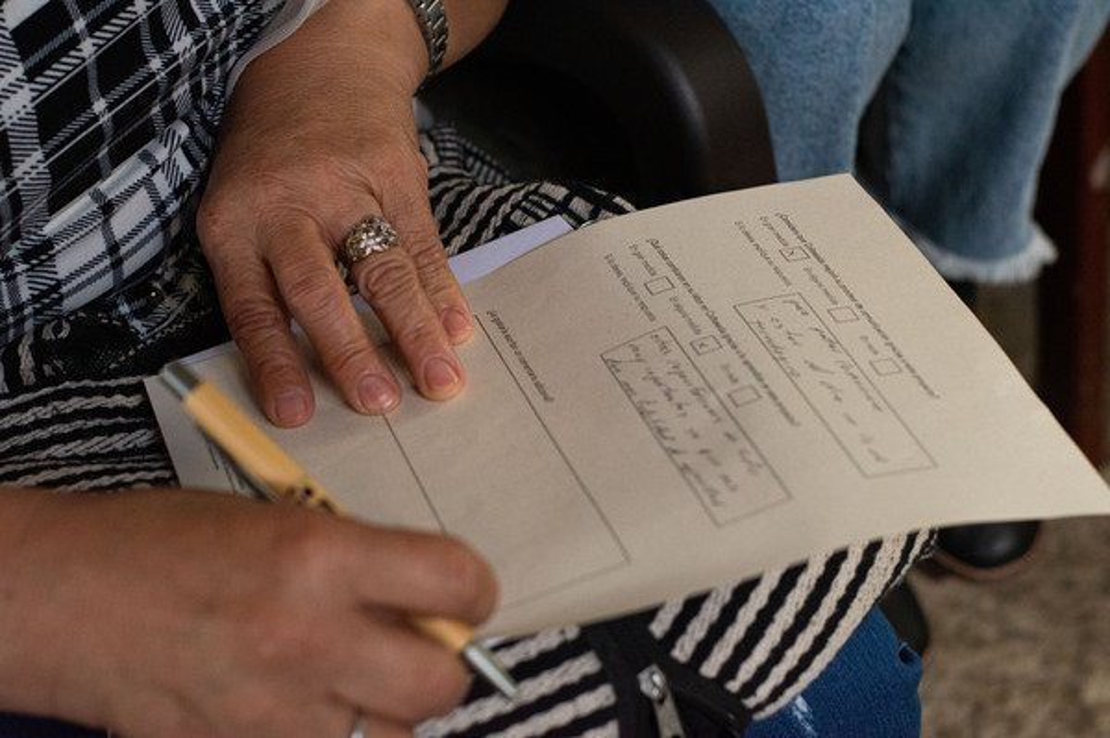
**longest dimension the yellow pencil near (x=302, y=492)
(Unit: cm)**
14.8 centimetres

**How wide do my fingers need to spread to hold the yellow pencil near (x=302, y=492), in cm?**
0.9 centimetres

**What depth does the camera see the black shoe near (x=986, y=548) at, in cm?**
116.2 centimetres

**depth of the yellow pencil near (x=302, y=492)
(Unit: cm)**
61.3 centimetres

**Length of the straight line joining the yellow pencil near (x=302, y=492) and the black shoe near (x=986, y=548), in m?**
0.647 metres

